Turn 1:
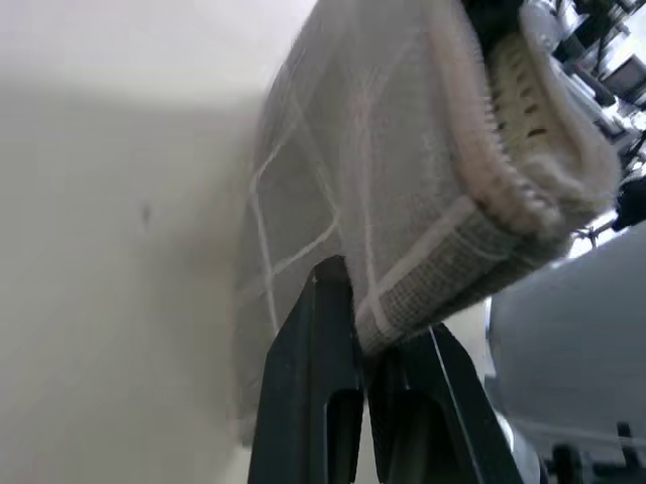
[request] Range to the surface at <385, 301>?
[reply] 0.061 m
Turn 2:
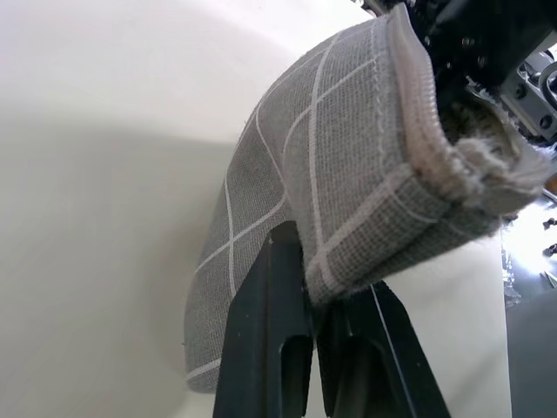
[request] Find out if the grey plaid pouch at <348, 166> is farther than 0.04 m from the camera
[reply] yes
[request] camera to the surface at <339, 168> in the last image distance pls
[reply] 0.066 m
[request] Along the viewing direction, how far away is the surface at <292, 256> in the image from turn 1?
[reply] 0.116 m
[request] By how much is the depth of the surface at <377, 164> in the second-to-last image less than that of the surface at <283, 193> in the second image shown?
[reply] 0.035 m
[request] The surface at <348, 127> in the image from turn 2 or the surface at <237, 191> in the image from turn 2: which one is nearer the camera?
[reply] the surface at <348, 127> in the image from turn 2
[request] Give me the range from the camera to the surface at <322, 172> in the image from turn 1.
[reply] 0.107 m
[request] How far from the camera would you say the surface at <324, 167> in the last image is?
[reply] 0.070 m
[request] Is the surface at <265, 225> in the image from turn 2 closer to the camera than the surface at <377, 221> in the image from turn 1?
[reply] no
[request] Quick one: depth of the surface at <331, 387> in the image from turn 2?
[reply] 0.064 m
